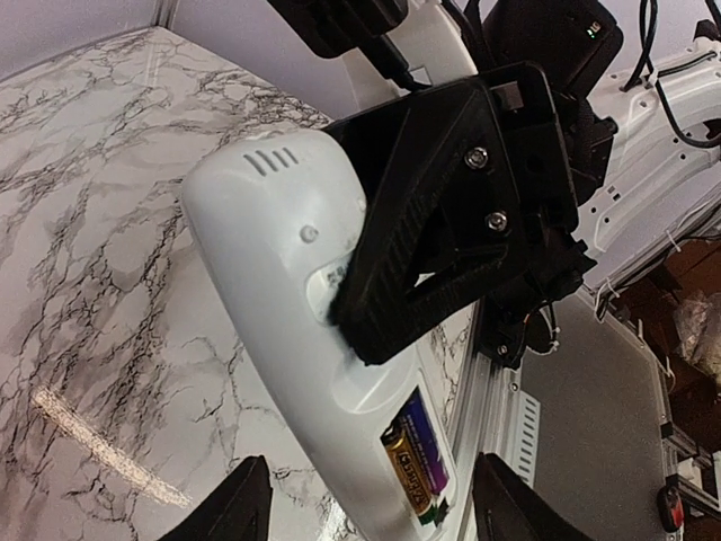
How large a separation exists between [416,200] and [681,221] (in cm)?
68.7

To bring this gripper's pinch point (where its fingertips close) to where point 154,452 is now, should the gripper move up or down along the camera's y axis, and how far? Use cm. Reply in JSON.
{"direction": "down", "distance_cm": 6.7}

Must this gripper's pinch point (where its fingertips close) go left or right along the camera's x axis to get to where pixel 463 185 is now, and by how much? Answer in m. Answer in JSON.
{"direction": "right", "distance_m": 0.027}

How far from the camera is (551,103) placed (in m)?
0.105

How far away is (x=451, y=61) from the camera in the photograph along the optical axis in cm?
12.0

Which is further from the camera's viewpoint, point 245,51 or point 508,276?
point 245,51

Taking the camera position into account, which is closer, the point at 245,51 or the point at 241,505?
the point at 241,505

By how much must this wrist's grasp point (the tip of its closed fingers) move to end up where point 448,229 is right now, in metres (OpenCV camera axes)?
(0.024, -0.068, 0.024)

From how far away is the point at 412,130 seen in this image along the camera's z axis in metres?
0.095

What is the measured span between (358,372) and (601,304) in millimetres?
715

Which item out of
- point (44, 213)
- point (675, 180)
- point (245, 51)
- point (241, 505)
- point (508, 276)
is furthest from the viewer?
point (245, 51)

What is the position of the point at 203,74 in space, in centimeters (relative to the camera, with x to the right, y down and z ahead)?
(-25.2, -31.3, 49.2)

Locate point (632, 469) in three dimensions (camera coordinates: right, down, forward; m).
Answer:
(0.406, 0.292, 0.435)

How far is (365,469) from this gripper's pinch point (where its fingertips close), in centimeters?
0.7

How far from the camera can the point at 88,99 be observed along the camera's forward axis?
0.358 meters

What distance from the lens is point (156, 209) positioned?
1.076 feet

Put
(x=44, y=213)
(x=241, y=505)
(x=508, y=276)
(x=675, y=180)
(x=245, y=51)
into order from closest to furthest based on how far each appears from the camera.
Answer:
(x=241, y=505) → (x=508, y=276) → (x=44, y=213) → (x=675, y=180) → (x=245, y=51)

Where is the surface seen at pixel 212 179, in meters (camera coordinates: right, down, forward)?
(-0.029, -0.018, 0.065)

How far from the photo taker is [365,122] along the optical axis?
0.394 feet

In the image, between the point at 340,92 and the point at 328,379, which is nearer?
the point at 328,379

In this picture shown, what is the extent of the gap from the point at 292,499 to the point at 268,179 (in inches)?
10.00

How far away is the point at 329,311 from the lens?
0.248 feet

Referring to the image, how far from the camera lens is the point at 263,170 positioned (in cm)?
6.8

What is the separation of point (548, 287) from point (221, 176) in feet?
1.297

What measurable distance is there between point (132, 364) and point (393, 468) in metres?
0.237

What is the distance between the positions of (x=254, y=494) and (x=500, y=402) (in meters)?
0.369

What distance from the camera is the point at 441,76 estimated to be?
0.125 meters
